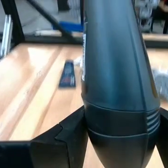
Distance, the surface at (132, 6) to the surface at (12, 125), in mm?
About 322 mm.
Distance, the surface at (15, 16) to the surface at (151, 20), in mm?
About 1935 mm.
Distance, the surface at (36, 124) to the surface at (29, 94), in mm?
About 104 mm.
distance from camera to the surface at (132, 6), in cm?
About 7.0 cm.
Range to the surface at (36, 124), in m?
About 0.318 m.
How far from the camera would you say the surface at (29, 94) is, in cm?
About 39.6 cm.
